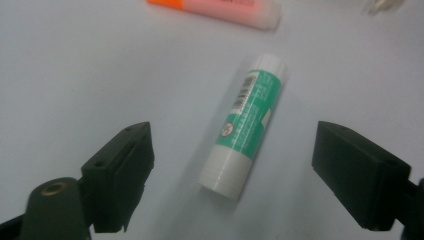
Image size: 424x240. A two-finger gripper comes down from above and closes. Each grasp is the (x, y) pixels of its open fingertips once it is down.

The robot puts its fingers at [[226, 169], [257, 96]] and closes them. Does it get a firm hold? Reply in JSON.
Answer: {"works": false, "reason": "too_narrow"}

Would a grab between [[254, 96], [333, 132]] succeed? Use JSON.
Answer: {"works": false, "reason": "finger_hits_object"}

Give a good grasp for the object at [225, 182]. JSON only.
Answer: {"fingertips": [[213, 113], [278, 139]]}

